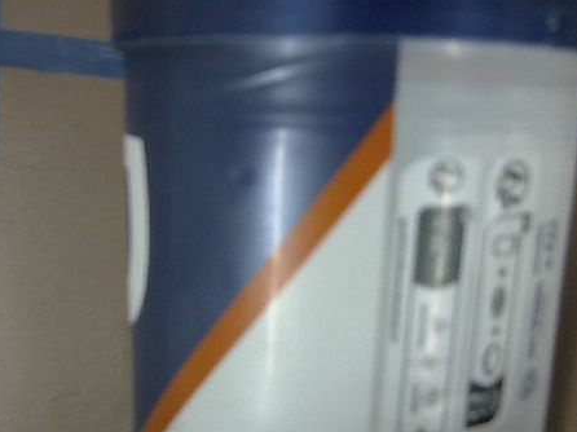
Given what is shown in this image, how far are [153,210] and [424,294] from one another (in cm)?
4.0

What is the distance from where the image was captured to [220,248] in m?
0.082

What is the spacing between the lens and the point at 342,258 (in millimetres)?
78

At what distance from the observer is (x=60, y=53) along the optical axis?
0.528ft

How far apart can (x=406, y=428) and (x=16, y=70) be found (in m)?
0.138

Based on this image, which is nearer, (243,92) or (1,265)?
(243,92)

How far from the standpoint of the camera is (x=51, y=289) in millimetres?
172

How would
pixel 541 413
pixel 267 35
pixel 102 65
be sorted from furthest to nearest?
pixel 102 65 → pixel 541 413 → pixel 267 35

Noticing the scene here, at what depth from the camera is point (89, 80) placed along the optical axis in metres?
0.163

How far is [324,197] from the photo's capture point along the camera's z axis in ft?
0.253

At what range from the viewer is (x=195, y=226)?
8.3 centimetres

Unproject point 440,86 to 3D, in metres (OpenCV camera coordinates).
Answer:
(0.019, -0.016, 0.075)

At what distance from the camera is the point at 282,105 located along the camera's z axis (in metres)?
0.075

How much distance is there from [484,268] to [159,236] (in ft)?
0.150

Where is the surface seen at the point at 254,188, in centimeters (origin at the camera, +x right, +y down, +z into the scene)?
(-0.5, -0.4, 7.9)

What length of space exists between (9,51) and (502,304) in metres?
0.142

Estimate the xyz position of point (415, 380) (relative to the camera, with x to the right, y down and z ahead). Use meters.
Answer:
(0.017, 0.022, 0.082)

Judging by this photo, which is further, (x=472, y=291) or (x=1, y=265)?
(x=1, y=265)

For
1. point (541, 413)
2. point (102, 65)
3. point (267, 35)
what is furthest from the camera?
point (102, 65)

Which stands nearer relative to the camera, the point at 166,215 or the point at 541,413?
the point at 166,215

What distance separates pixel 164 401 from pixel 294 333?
27mm

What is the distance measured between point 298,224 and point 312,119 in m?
0.014

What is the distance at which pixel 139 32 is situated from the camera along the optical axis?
0.084m
